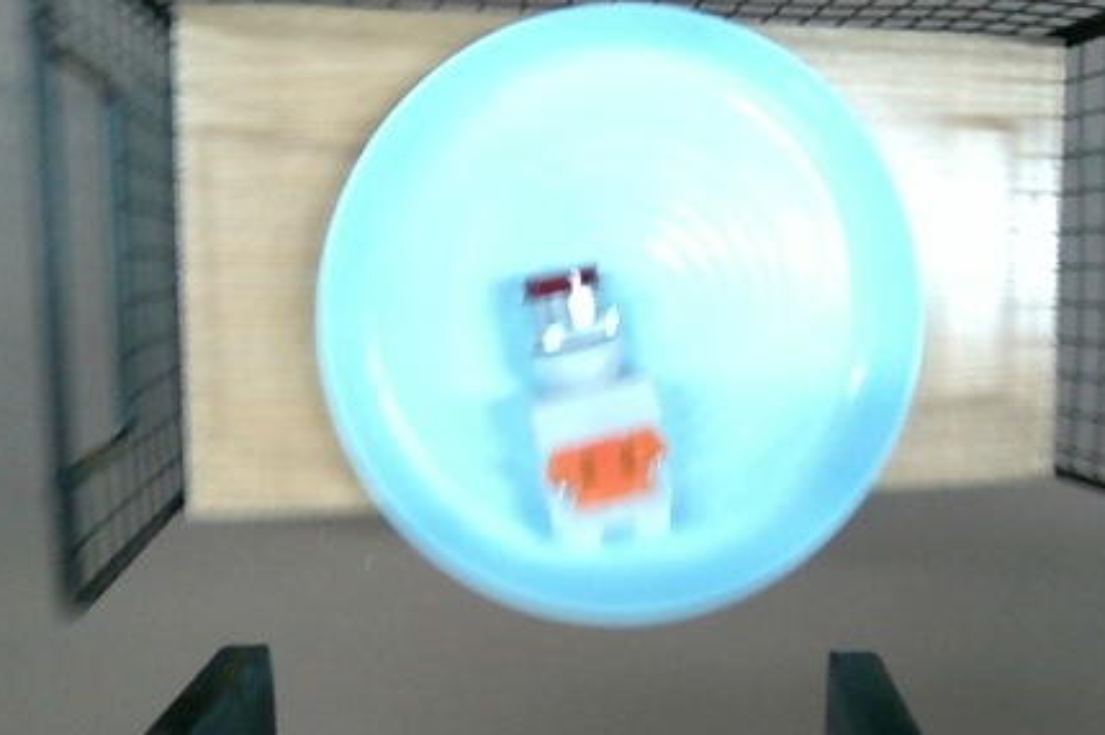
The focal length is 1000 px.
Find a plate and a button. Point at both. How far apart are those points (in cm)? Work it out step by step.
Plate: pixel (759, 276), depth ~ 31.9 cm
Button: pixel (584, 404), depth ~ 28.4 cm
Offset in the image plane ~ 6.7 cm
Depth offset = 31.9 - 28.4 = 3.5 cm
Straight-line distance = sqrt(offset in the image plane**2 + depth offset**2) = sqrt(6.7**2 + 3.5**2) = 7.6 cm
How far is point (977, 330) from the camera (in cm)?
33.9
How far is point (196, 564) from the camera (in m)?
0.453
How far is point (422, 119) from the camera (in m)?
0.286
